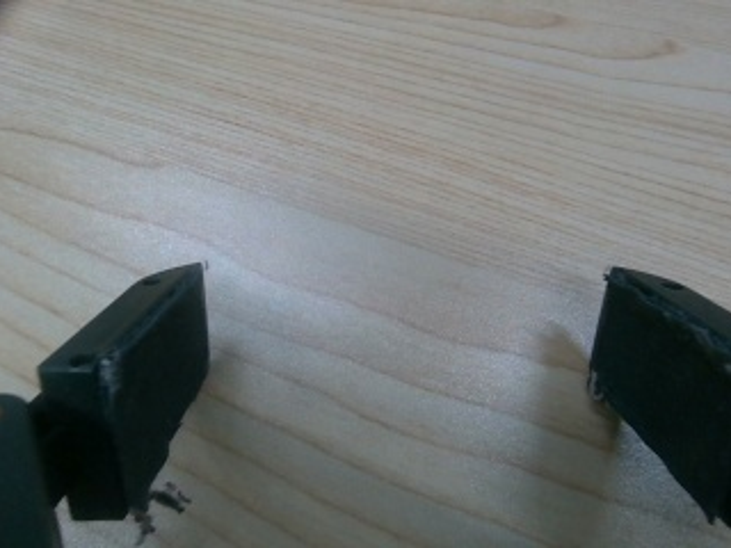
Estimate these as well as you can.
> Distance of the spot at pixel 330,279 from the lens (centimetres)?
approximately 11 cm
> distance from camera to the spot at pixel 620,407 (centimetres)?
approximately 9 cm
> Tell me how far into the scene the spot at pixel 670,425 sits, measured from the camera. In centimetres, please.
approximately 7 cm
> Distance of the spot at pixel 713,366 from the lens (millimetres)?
approximately 65 mm
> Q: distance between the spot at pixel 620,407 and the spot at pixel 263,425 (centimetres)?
approximately 7 cm
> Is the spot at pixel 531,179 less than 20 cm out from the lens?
yes
